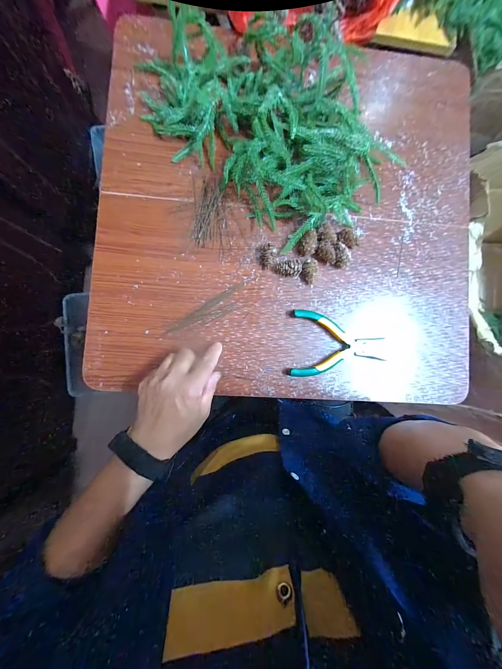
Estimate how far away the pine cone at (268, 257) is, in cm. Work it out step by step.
Edges: (268, 242), (268, 269)
Physical span across the view ≈ 4.0 cm
Span in pixels = 269 - 242 = 27 px
Focal length ≈ 250 px
Distance from the camera = focal length * physical span / span in pixels = 250 * 4.0 / 27 = 37.0 cm
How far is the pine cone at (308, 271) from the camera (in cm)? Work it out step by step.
Edges: (311, 258), (306, 284)
Physical span across the view ≈ 4.0 cm
Span in pixels = sqrt((311 - 306)^2 + (284 - 258)^2) = 26 px
Distance from the camera = focal length * physical span / span in pixels = 250 * 4.0 / 26 = 38.5 cm
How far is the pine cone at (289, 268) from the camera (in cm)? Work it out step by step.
Edges: (273, 268), (302, 268)
Physical span across the view ≈ 4.2 cm
Span in pixels = 302 - 273 = 29 px
Distance from the camera = focal length * physical span / span in pixels = 250 * 4.2 / 29 = 36.2 cm
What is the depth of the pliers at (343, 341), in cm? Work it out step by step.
Edges: (290, 312), (384, 361)
Physical span across the view ≈ 15.9 cm
Span in pixels = sqrt((384 - 290)^2 + (361 - 312)^2) = 106 px
Distance from the camera = focal length * physical span / span in pixels = 250 * 15.9 / 106 = 37.5 cm
